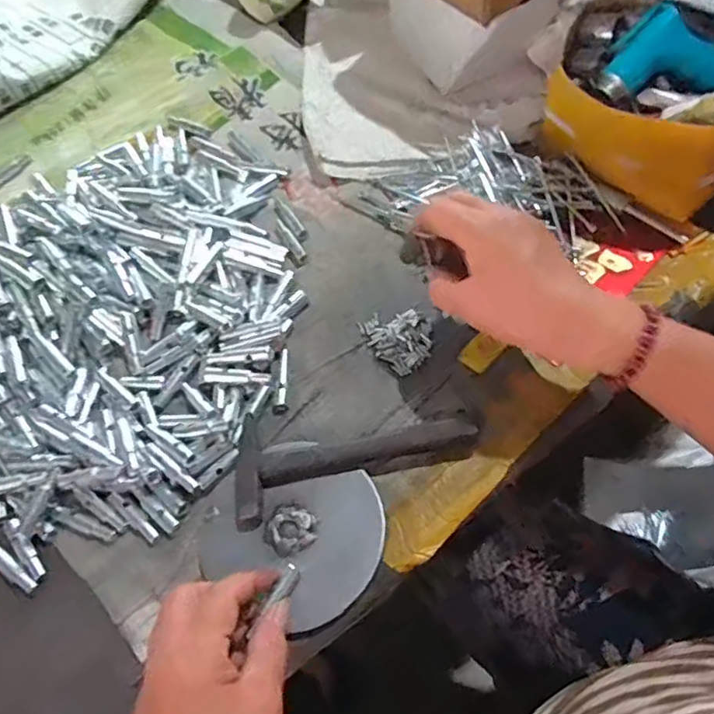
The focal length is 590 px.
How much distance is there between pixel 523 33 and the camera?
59.6 centimetres

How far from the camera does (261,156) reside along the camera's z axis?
23.68 inches

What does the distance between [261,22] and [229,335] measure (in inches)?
16.39

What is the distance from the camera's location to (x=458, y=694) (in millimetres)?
754

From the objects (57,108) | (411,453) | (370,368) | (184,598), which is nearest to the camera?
(184,598)

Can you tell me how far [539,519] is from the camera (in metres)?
0.487

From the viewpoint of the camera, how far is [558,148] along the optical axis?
53.4cm

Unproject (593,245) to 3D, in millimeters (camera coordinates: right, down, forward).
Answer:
(202, -95, 491)

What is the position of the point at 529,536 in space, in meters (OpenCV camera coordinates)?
(0.145, 0.150, 0.480)

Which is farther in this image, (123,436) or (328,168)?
(328,168)

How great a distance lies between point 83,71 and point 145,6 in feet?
0.390

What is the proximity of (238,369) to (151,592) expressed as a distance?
0.557ft

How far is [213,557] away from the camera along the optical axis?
0.411 metres

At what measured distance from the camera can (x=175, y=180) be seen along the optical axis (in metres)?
0.578

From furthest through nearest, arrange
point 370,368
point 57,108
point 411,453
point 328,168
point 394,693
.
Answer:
point 394,693
point 57,108
point 328,168
point 370,368
point 411,453

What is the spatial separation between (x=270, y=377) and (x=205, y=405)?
0.174 feet

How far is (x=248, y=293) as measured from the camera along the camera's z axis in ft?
1.693

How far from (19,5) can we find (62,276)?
41.2 cm

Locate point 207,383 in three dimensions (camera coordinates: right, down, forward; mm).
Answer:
(-115, 21, 472)

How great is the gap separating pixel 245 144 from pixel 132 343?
0.243 m

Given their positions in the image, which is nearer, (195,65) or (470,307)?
(470,307)

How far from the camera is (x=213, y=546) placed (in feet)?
1.360

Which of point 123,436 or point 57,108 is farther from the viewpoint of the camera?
point 57,108
